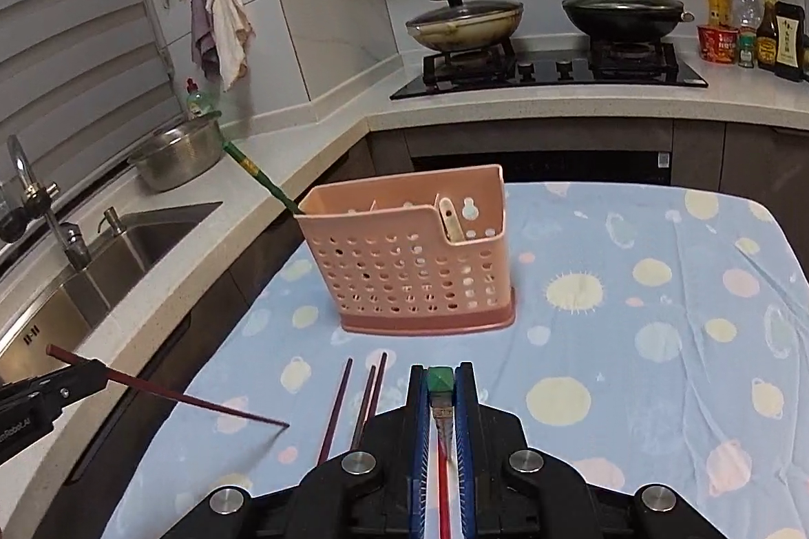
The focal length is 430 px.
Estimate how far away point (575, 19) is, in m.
0.905
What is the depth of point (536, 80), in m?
0.881
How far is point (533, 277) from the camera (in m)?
0.462
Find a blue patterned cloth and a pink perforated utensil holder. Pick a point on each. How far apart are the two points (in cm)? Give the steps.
Blue patterned cloth: at (668, 347), depth ≈ 34.9 cm
Pink perforated utensil holder: at (389, 263), depth ≈ 37.7 cm
Gap in the image plane ≈ 26.5 cm
Depth gap = 37.7 - 34.9 = 2.8 cm
Distance = sqrt(gap in the image plane^2 + depth gap^2) = sqrt(26.5^2 + 2.8^2) = 26.6 cm
